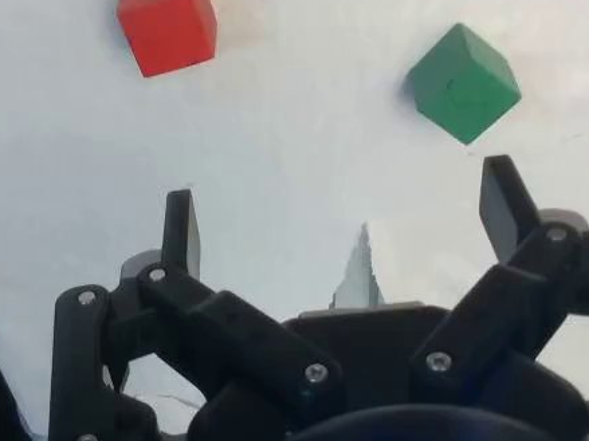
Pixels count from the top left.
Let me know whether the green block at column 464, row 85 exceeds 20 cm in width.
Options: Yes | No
No

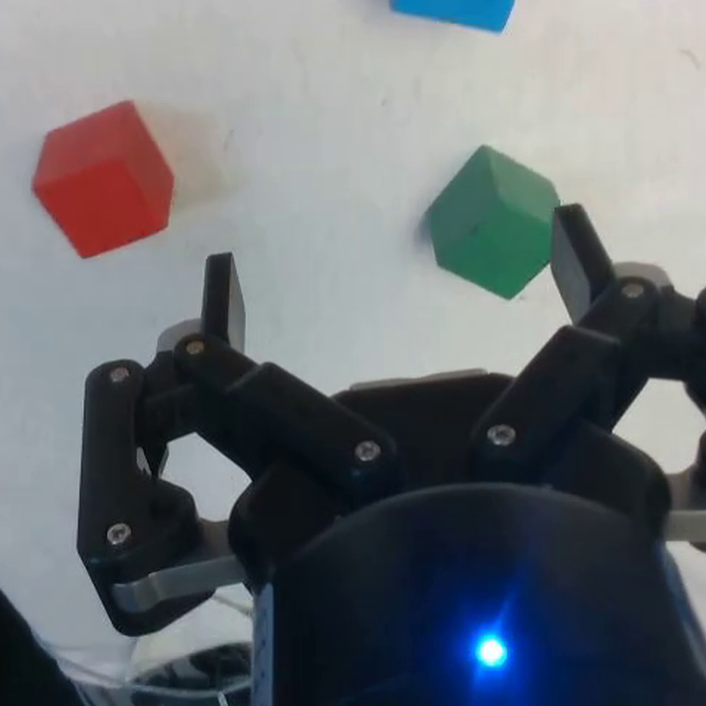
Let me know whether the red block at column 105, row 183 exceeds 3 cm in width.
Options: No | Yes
Yes

